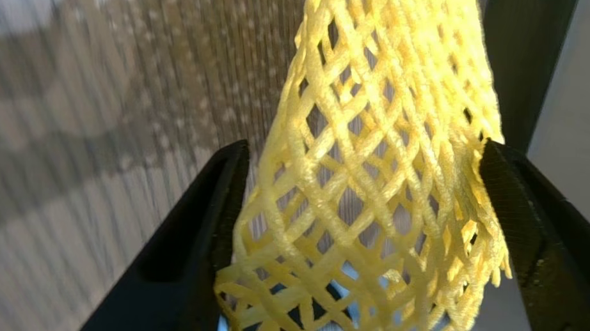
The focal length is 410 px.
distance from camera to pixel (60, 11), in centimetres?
That's 14.2 cm.
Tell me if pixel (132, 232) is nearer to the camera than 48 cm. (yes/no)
yes
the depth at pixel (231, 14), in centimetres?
Pixel (231, 14) sits about 17.9 cm away.
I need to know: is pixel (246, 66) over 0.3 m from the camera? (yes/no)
no
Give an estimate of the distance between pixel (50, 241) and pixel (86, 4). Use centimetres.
Best guess: 9.4 cm.
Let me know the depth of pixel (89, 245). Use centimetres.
Roughly 18.5 cm.
